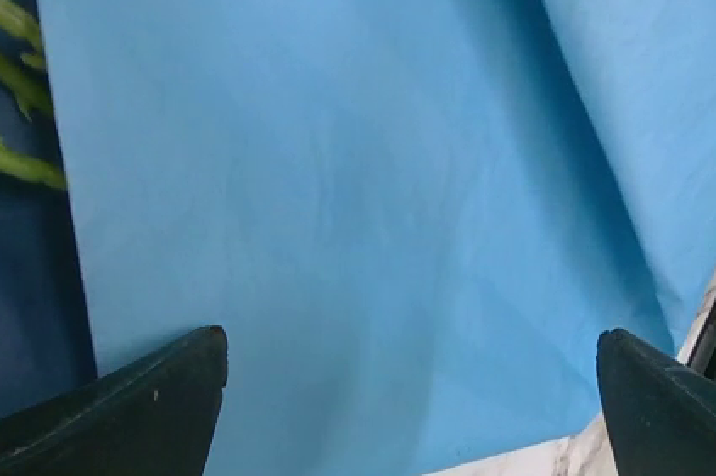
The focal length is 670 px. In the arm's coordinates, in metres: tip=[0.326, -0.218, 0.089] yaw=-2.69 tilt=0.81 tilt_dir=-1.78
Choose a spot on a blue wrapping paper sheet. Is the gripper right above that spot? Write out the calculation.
Blue wrapping paper sheet: at (419, 116)
Spot straight below the gripper: (324, 290)
Gap right in the image ≈ 0.038 m
Gap up in the image ≈ 0.046 m
Image right, in the arm's axes = (cos(yaw), sin(yaw)) = (cos(-2.69), sin(-2.69)) = (-0.900, -0.436)
Image up, in the arm's axes = (-sin(yaw), cos(yaw)) = (0.436, -0.900)
Move = gap right · image right + gap up · image up = 0.038 · (-0.900, -0.436) + 0.046 · (0.436, -0.900) = (-0.014, -0.058) m
Goal = tip + move = (0.326, -0.218) + (-0.014, -0.058) = (0.312, -0.276) m
Length of the move = √((-0.014)² + (-0.058)²) = 0.060 m
Lined up (within 0.02 m)? 0.060 ≥ 0.02, so no
